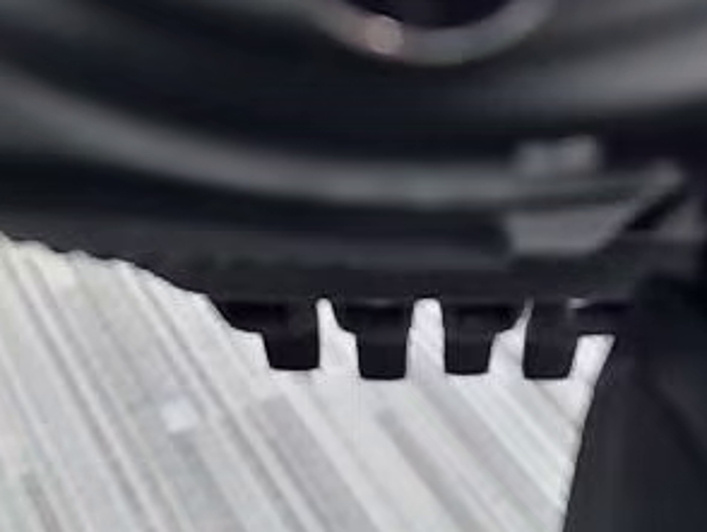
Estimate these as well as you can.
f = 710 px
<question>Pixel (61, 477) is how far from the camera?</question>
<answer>61.1 cm.</answer>
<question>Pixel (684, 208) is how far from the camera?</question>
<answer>4.7 cm.</answer>
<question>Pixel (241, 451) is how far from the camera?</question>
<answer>66.4 cm.</answer>
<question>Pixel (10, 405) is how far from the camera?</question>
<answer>65.5 cm.</answer>
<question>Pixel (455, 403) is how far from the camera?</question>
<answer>76.1 cm.</answer>
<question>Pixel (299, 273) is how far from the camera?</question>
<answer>6.4 cm.</answer>
